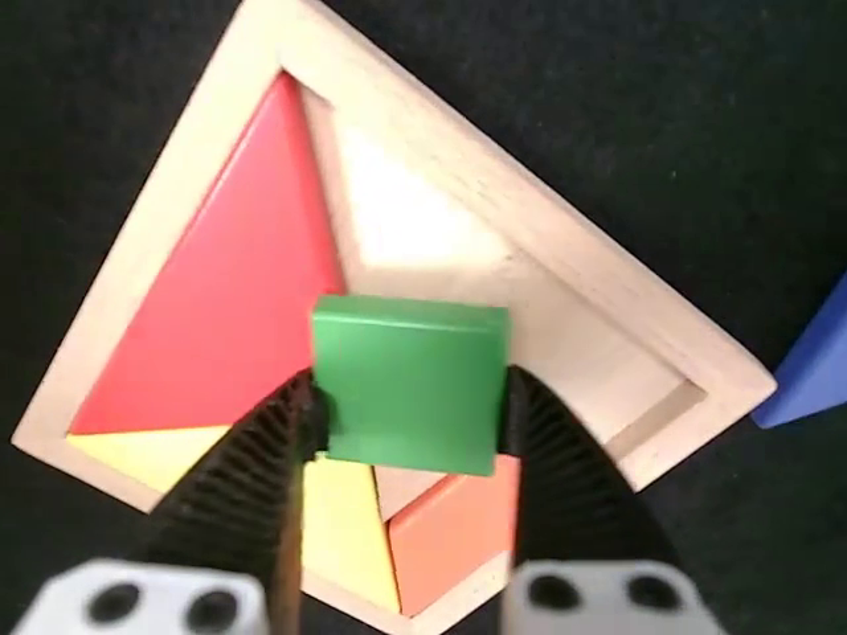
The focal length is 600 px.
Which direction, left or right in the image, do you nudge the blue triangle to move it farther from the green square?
Right.
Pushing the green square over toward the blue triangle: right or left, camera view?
Right.
